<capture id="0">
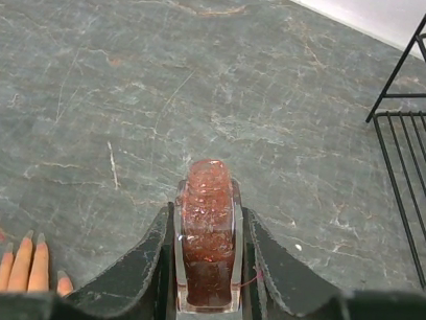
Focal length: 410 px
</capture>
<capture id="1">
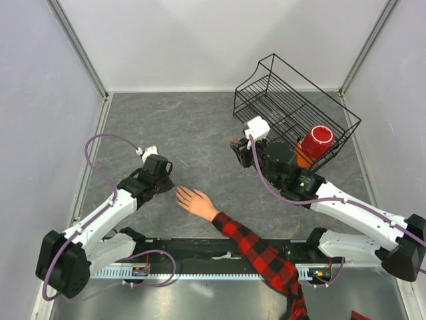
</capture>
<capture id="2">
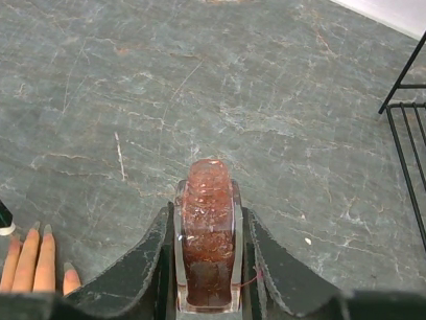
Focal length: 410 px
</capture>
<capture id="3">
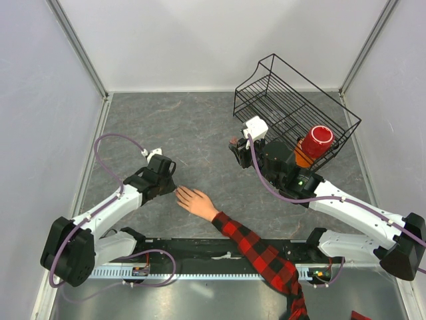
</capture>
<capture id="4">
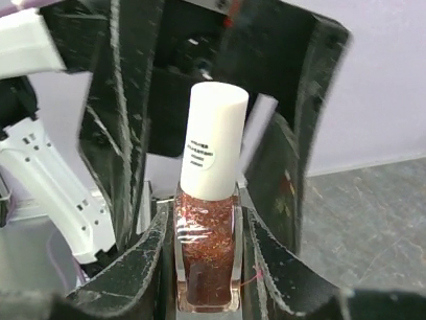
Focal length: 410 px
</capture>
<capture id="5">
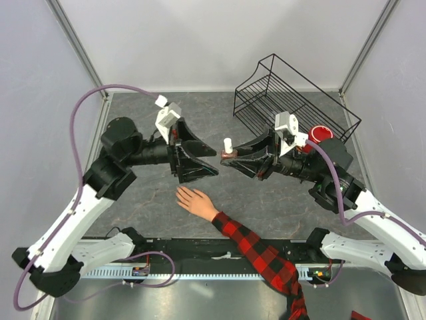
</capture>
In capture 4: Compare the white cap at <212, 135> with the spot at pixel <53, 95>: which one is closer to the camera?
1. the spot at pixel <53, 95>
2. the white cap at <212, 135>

2

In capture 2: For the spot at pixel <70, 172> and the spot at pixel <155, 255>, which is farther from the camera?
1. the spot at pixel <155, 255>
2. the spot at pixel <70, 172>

2

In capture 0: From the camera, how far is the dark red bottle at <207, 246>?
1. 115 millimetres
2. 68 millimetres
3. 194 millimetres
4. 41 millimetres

1

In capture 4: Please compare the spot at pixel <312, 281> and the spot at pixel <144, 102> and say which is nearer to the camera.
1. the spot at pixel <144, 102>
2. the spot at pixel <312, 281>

2

